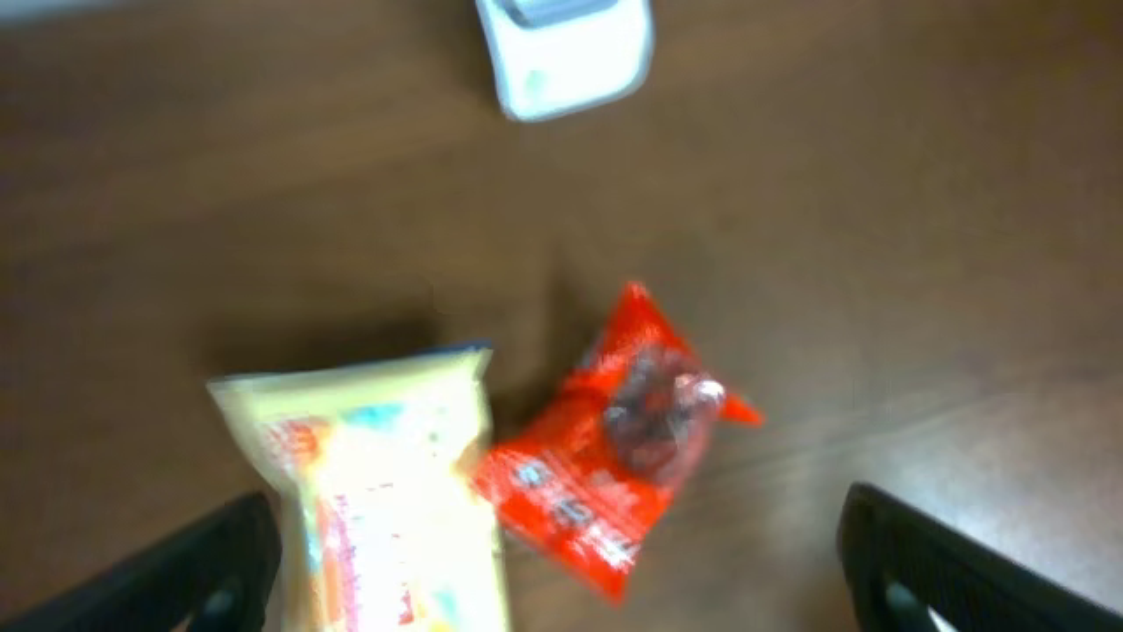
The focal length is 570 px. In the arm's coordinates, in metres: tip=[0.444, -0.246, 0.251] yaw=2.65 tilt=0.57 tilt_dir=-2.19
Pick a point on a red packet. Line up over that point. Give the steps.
Red packet: at (579, 481)
Spot straight below the gripper: (526, 415)
Error right in the picture ≈ 0.028 m
Error up in the picture ≈ -0.034 m
Picture right, in the arm's axes = (cos(yaw), sin(yaw)) = (cos(2.65), sin(2.65)) = (-0.882, 0.472)
Picture up, in the arm's axes = (-sin(yaw), cos(yaw)) = (-0.472, -0.882)
Move = error right × picture right + error up × picture up = 0.028 × (-0.882, 0.472) + (-0.034) × (-0.472, -0.882) = (-0.009, 0.043) m
New position = tip + move = (0.444, -0.246) + (-0.009, 0.043) = (0.435, -0.203) m
Distance to move = √((-0.009)² + 0.043²) = 0.044 m
Lined up before moving (within 0.02 m)? 0.044 ≥ 0.02, so no
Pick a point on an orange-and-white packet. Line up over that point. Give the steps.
Orange-and-white packet: at (357, 436)
Spot straight below the gripper: (526, 415)
Error right in the picture ≈ -0.088 m
Error up in the picture ≈ -0.007 m
Picture right, in the arm's axes = (cos(yaw), sin(yaw)) = (cos(2.65), sin(2.65)) = (-0.882, 0.472)
Picture up, in the arm's axes = (-sin(yaw), cos(yaw)) = (-0.472, -0.882)
Move = error right × picture right + error up × picture up = -0.088 × (-0.882, 0.472) + (-0.007) × (-0.472, -0.882) = (0.081, -0.035) m
New position = tip + move = (0.444, -0.246) + (0.081, -0.035) = (0.525, -0.281) m
Distance to move = √(0.081² + (-0.035)²) = 0.088 m
Lined up before moving (within 0.02 m)? 0.088 ≥ 0.02, so no
